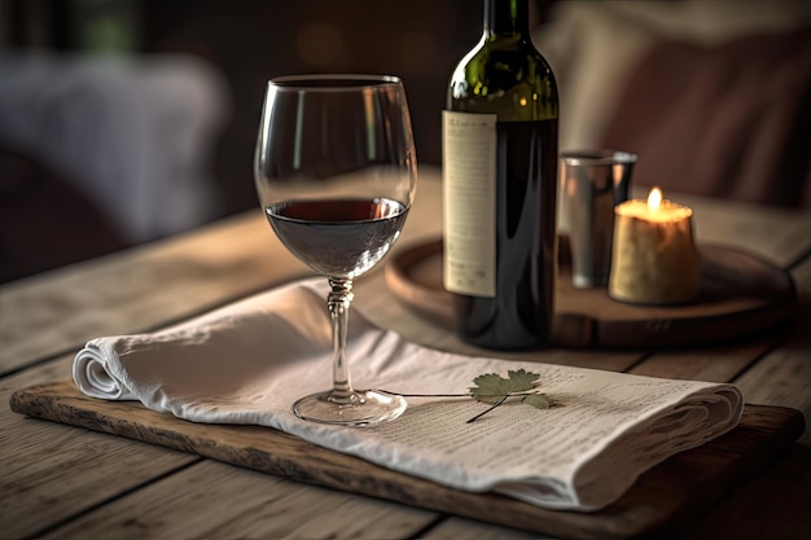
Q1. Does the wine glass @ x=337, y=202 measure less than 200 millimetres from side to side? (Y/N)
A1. Y.

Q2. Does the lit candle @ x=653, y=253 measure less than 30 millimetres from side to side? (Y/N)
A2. N.

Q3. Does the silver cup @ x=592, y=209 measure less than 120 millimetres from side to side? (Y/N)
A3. Y.

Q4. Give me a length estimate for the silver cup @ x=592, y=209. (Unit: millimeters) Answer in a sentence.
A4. A ruler laid along the silver cup @ x=592, y=209 would read about 105 millimetres.

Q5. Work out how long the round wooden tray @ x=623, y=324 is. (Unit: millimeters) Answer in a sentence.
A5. The object referred to as the round wooden tray @ x=623, y=324 is roughly 288 millimetres long.

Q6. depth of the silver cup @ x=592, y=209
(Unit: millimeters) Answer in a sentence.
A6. Measured from the camera, the silver cup @ x=592, y=209 is 1285 millimetres away.

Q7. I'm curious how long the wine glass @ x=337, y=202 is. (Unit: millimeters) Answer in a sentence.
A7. The longest side of the wine glass @ x=337, y=202 is approximately 208 millimetres.

